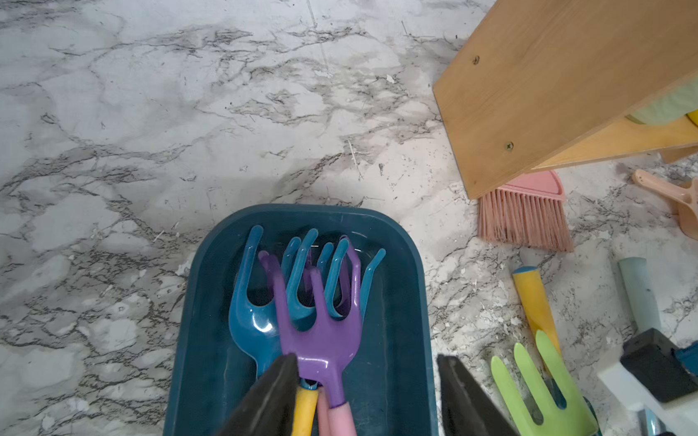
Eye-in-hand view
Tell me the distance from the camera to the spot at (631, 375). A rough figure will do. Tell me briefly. The depth at the spot at (631, 375) is 0.18 m.
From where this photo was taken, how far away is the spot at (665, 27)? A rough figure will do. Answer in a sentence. Looking through the camera, the spot at (665, 27) is about 0.15 m away.
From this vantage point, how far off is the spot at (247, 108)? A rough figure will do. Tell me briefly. The depth of the spot at (247, 108) is 0.30 m.
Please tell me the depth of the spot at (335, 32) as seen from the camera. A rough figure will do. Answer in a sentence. The distance between the lens and the spot at (335, 32) is 0.35 m.
